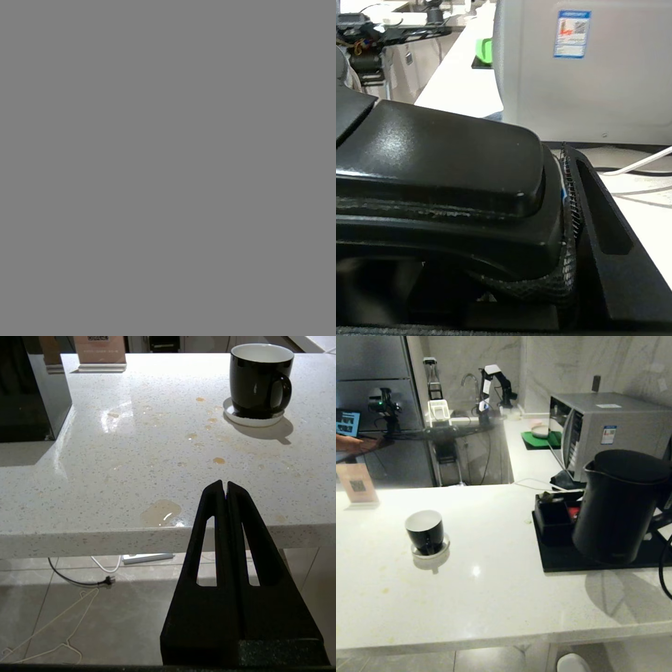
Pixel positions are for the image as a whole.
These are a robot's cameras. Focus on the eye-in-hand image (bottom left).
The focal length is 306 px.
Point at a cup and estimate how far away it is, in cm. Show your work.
Position in the image: (258, 380)
Endpoints: (230, 379), (290, 383)
Span in the image = √((290 - 230)² + (383 - 379)²) = 60 px
True span ≈ 8.9 cm
Depth = focal length × true span / span in the image = 306 × 8.9 / 60 = 45.4 cm
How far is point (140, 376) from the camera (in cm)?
63.4
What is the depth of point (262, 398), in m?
0.45
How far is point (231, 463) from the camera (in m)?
0.41
